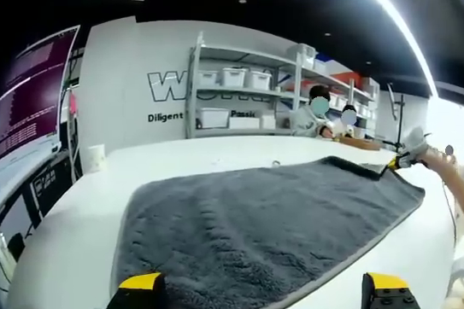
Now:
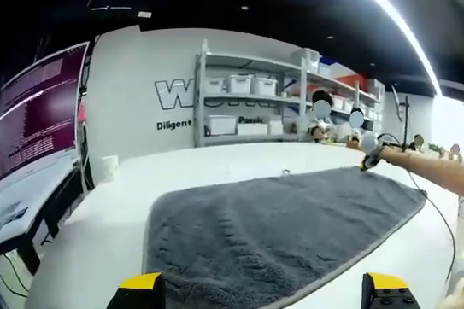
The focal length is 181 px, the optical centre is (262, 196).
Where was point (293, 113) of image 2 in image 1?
[286, 108]
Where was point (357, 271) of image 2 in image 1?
[355, 271]
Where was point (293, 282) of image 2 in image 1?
[283, 284]
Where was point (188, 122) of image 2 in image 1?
[180, 115]
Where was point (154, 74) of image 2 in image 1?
[147, 66]
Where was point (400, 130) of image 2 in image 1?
[394, 128]
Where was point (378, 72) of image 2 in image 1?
[374, 71]
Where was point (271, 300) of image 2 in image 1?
[256, 306]
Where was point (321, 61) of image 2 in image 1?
[317, 57]
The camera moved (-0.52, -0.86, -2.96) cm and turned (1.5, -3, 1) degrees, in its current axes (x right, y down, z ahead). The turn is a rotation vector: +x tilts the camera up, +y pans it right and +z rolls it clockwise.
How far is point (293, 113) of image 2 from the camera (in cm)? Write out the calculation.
In image 1: (286, 108)
Lens distortion: too large to triangulate
Depth by eye ~ 305.8 cm
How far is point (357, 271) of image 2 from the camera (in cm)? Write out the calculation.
In image 1: (355, 271)
Lens distortion: too large to triangulate
Depth by eye ~ 18.5 cm
